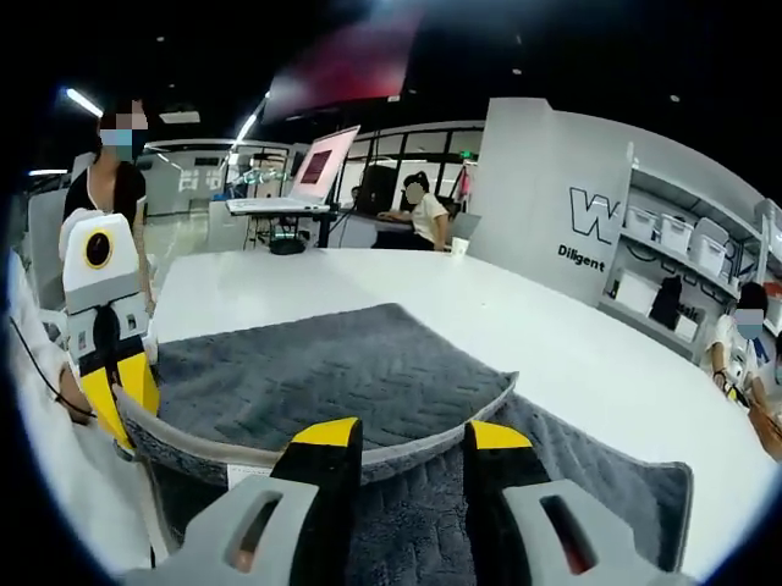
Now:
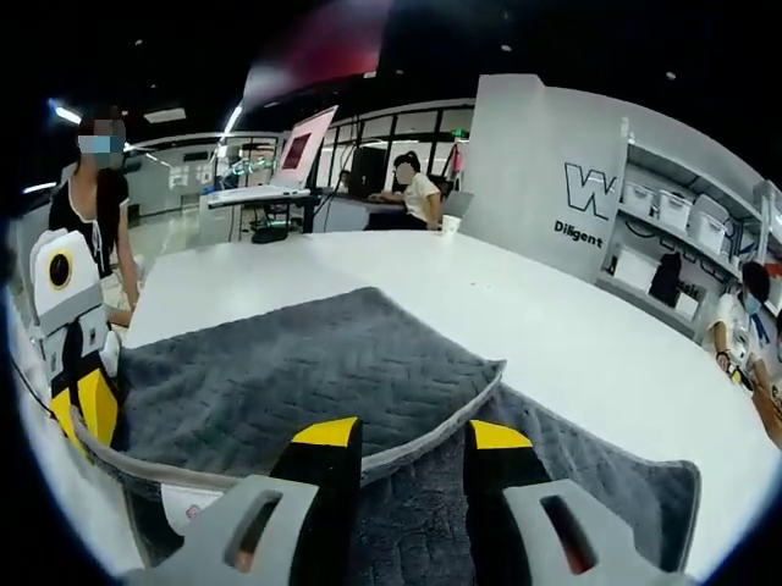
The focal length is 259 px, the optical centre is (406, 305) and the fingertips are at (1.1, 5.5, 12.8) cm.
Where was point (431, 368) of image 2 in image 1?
[454, 376]
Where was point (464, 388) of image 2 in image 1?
[484, 394]
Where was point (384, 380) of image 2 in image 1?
[413, 384]
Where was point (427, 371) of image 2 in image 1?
[450, 379]
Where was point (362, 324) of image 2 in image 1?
[388, 335]
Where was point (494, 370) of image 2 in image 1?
[507, 380]
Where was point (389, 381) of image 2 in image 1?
[418, 386]
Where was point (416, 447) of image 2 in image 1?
[430, 444]
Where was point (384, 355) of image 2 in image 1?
[412, 364]
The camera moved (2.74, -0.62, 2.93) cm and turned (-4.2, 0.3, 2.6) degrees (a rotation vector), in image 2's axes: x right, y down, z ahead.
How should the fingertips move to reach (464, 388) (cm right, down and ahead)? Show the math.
Match in image 1: (484, 394)
Lens distortion: too large to triangulate
Depth by eye ≈ 21.4 cm
Right of the camera ≈ 5.2 cm
Down from the camera ≈ 7.4 cm
Offset = (right, down, depth) - fingertips = (5.2, 7.4, 21.4) - (1.1, 5.5, 12.8) = (4.1, 1.9, 8.6) cm
Would the fingertips close on that exact spot? no
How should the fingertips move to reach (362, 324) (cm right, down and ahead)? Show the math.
Match in image 1: (388, 335)
Lens distortion: small
With the camera's turn undone = (388, 335) rotated by (4.2, -0.3, -2.6) degrees = (388, 317)
Parallax in x = 388 - 362 = 26 px
Pixels from centre = 388 - 406 = -18 px
Depth = (focal length * move right - pixels from centre * move ahead) / parallax = (259 * 2.74 - (-18) * 2.93) / 26 = (709.66 - (-52.74)) / 26 = 762.4 / 26 = 29.3 cm
Right of the camera = (x - centre x) * depth / focal length = (362 - 406) * 29.3 / 259 = -5.0 cm
Down from the camera = (y - centre y) * depth / focal length = (324 - 305) * 29.3 / 259 = 2.1 cm
Offset = (right, down, depth) - fingertips = (-5.0, 2.1, 29.3) - (1.1, 5.5, 12.8) = (-6.1, -3.4, 16.5) cm
Would the fingertips close on that exact spot? no
